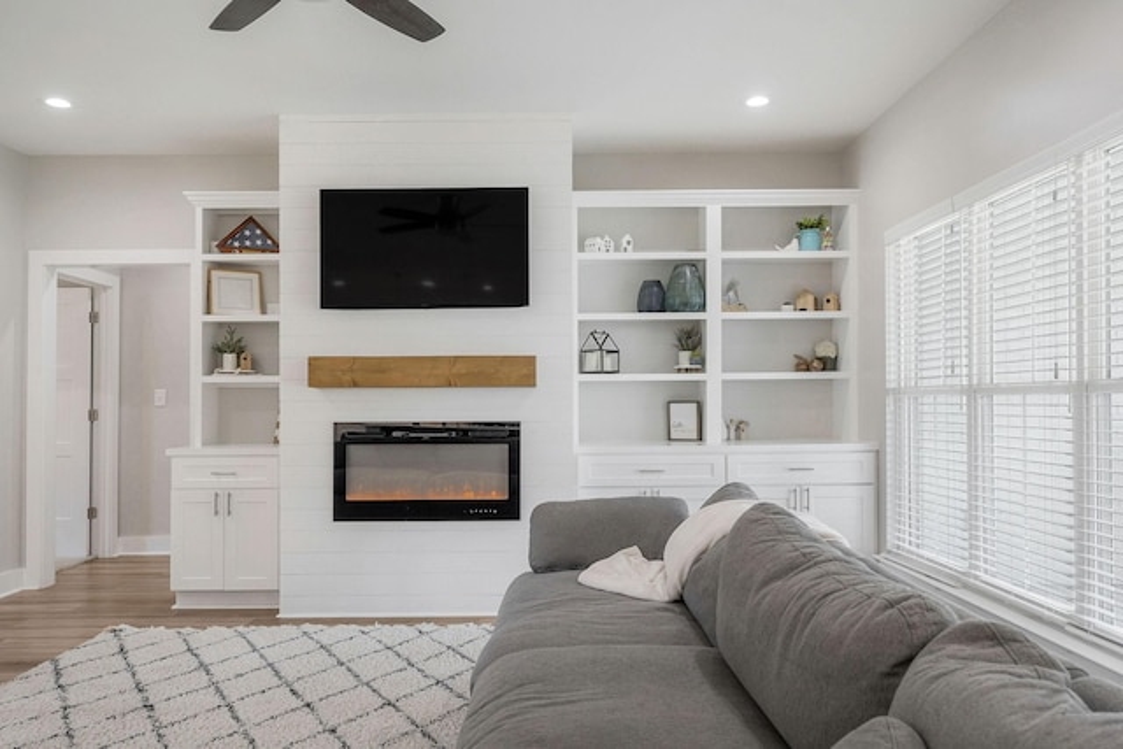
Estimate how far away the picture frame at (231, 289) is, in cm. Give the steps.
Opposite edges: (207, 292), (261, 292)
Physical size ~ 33.3 cm
Size in the image = 261 - 207 = 54 px
Focal length ~ 800 px
Depth = focal length * physical size / size in the image = 800 * 33.3 / 54 = 493.3 cm
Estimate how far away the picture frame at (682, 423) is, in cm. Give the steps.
Opposite edges: (684, 399), (684, 442)
Physical size ~ 25.9 cm
Size in the image = 442 - 399 = 43 px
Depth = focal length * physical size / size in the image = 800 * 25.9 / 43 = 481.9 cm
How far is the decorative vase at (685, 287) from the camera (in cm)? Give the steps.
Opposite edges: (685, 262), (685, 312)
Physical size ~ 29.9 cm
Size in the image = 312 - 262 = 50 px
Depth = focal length * physical size / size in the image = 800 * 29.9 / 50 = 478.4 cm
